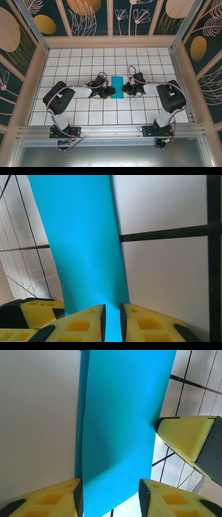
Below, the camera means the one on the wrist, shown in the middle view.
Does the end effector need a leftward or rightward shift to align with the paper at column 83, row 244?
left
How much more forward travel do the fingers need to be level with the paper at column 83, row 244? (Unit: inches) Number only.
1.2
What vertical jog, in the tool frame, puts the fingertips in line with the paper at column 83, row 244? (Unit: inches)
up 1.4
